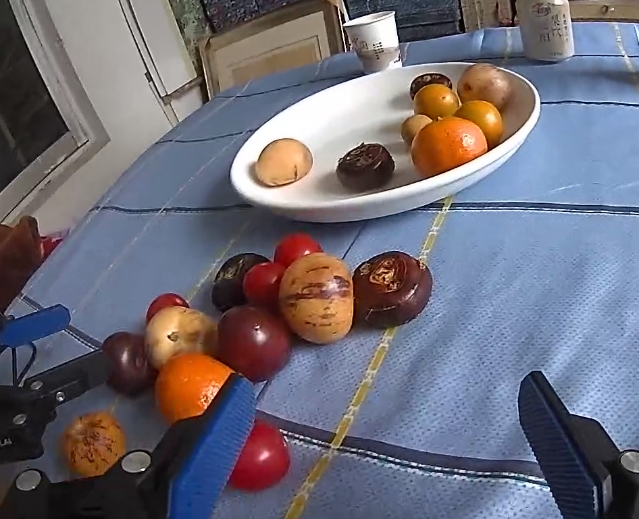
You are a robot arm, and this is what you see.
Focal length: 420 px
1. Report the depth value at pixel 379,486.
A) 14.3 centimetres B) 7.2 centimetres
A) 14.3 centimetres
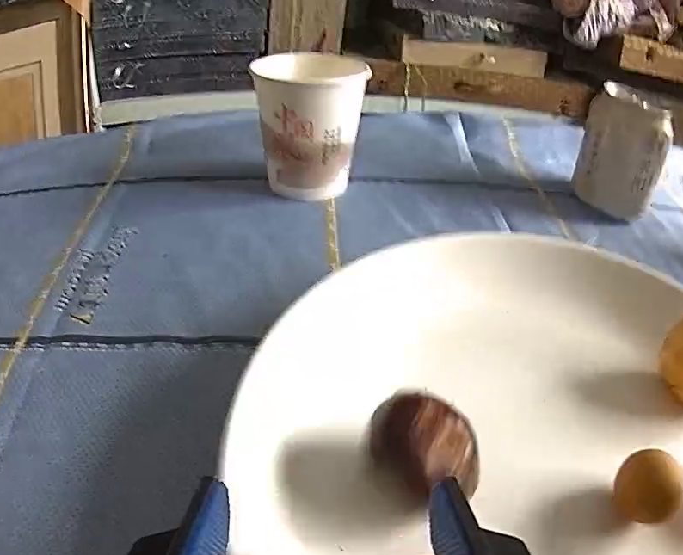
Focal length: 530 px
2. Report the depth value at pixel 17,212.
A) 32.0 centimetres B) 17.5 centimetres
A) 32.0 centimetres
